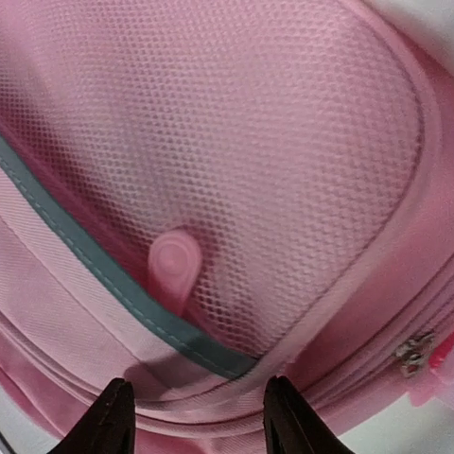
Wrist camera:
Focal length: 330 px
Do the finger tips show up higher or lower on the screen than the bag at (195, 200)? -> Lower
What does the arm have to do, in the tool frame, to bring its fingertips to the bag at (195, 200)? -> Left by 4 mm; up by 54 mm; forward by 23 mm
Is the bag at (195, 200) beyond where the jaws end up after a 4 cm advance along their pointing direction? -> No
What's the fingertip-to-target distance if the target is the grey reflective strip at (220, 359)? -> 15 mm
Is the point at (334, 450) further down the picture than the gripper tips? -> Yes
